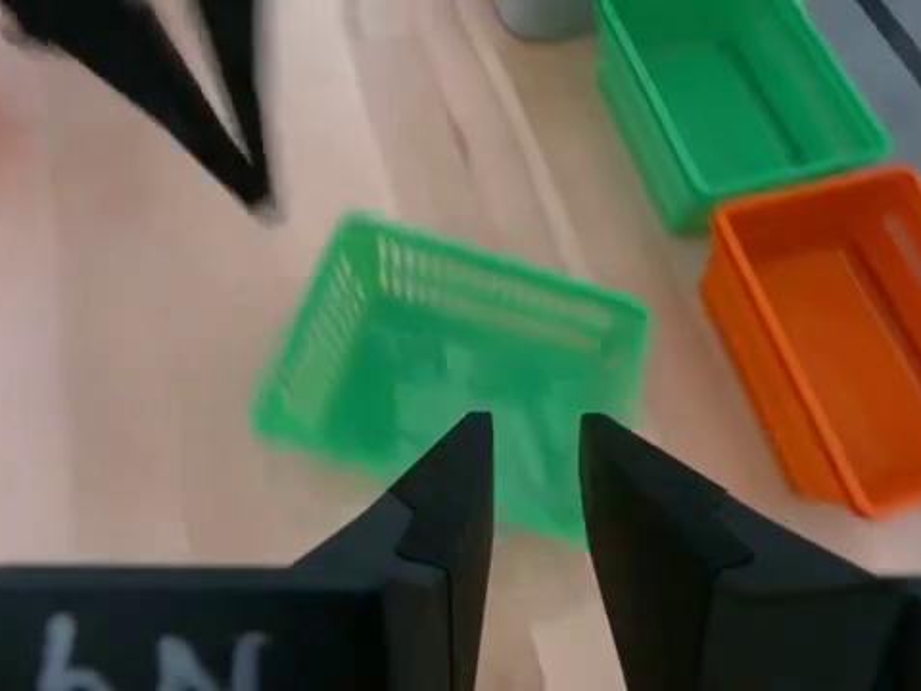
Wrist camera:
Report the green basket at (743, 116)'s offset above or below the gripper's aim line in the tool frame. Give it in inches. Round it. Leave out the unit. Use signs: + is down. -> -2
How far is the fingertip position from the orange basket at (914, 409) (inches)? Round it. Leave out the unit. -> 12
Tell me the sideways distance I'd have to cover to line up with the green basket at (743, 116). Give it in inches. Round it. Leave out the unit. Use signs: + is left. -> -6
By how much should the gripper move forward to bring its tips level with the green basket at (743, 116) (inches)? Round it. Leave out the unit. -> 13
